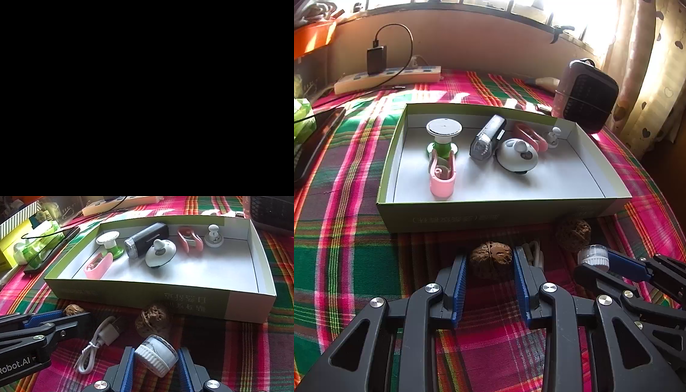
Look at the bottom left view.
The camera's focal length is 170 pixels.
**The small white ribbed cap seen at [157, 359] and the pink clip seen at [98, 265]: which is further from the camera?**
the pink clip

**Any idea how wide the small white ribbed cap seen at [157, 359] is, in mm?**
26 mm

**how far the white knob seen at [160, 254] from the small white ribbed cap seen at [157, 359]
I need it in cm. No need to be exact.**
12 cm

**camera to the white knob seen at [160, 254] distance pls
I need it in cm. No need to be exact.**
18 cm

